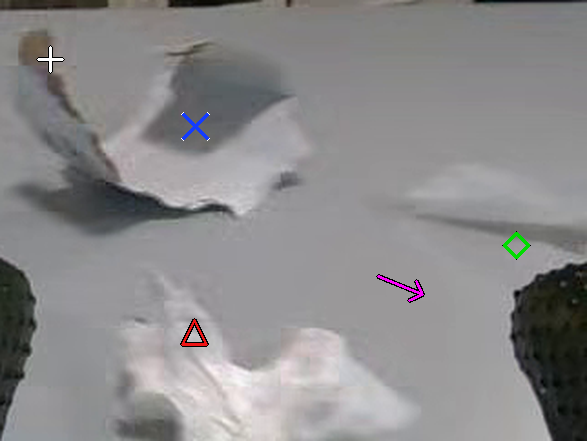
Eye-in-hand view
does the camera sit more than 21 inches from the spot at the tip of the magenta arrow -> nope
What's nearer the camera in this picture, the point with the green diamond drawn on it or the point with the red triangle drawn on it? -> the point with the red triangle drawn on it
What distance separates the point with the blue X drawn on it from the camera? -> 17.2 inches
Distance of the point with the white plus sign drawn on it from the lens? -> 12.6 inches
